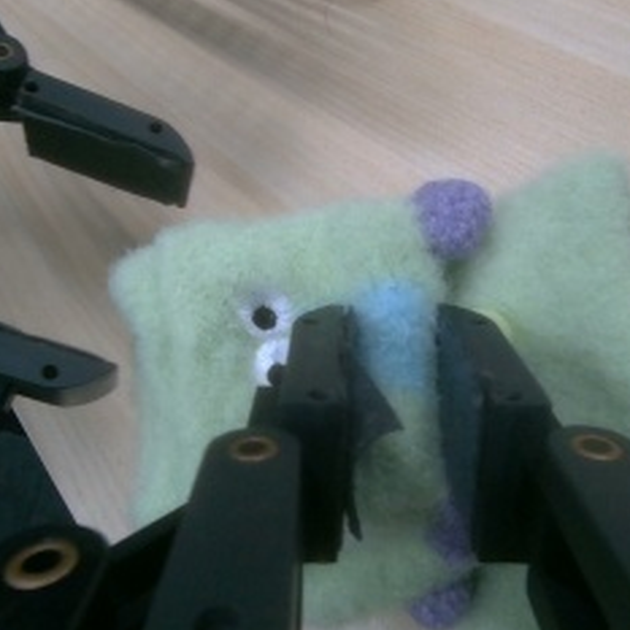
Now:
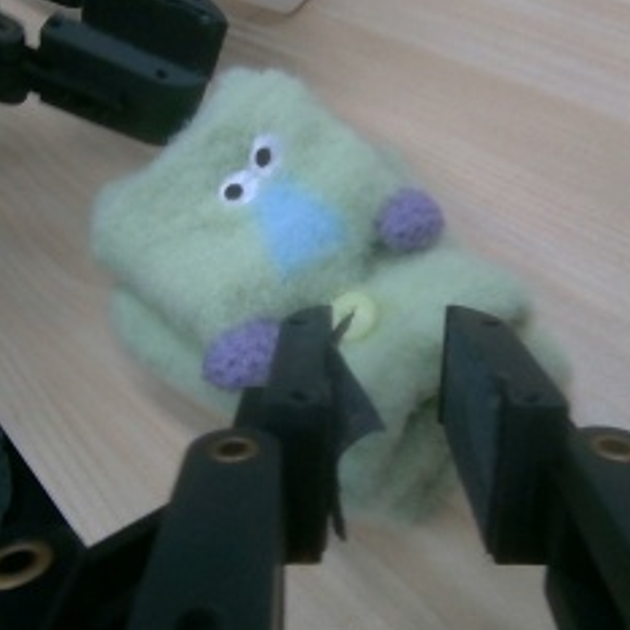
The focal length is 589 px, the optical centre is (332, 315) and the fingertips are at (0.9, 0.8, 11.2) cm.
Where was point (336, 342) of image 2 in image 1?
[487, 581]
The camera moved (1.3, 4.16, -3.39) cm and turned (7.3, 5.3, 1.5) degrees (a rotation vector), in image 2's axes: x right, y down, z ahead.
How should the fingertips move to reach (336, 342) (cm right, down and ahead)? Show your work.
In image 1: (487, 581)
Lens distortion: small
Corrected for the turn = (487, 581) rotated by (-7.3, -5.3, -1.5) degrees = (447, 667)
Disparity in y = 667 - 342 = 325 px
Pixels from centre = 667 - 315 = 352 px
Depth = (focal length · move down - pixels from centre · move ahead) / disparity = (589 · 4.16 - 352 · (-3.39)) / 325 = (2450.24 - (-1193.28)) / 325 = 3643.52 / 325 = 11.2 cm
Right of the camera = (x - centre x) · depth / focal length = (336 - 332) · 11.2 / 589 = 0.1 cm
Down from the camera = (y - centre y) · depth / focal length = (342 - 315) · 11.2 / 589 = 0.5 cm
From the fingertips = (right, down, depth) - fingertips = (0.1, 0.5, 11.2) - (0.9, 0.8, 11.2) = (-0.8, -0.3, 0.0) cm
Between the fingers? yes
